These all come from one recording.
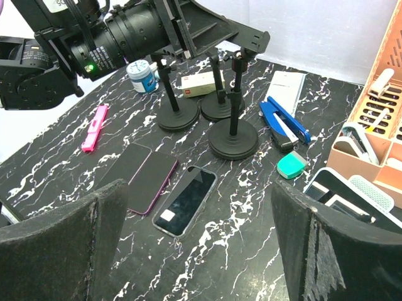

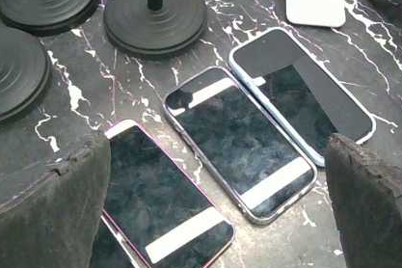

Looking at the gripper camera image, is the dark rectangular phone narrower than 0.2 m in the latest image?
yep
